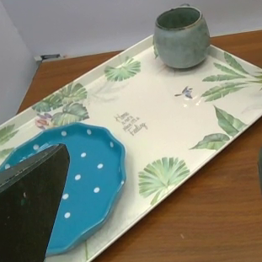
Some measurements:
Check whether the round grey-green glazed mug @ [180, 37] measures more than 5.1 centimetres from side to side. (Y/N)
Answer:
Y
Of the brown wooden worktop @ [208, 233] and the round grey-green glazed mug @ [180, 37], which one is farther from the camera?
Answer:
the round grey-green glazed mug
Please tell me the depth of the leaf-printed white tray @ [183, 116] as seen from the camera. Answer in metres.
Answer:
0.501 metres
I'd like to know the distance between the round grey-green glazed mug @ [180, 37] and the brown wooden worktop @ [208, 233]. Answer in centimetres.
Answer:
29.9 centimetres
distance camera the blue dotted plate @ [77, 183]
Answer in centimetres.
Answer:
42.8 centimetres
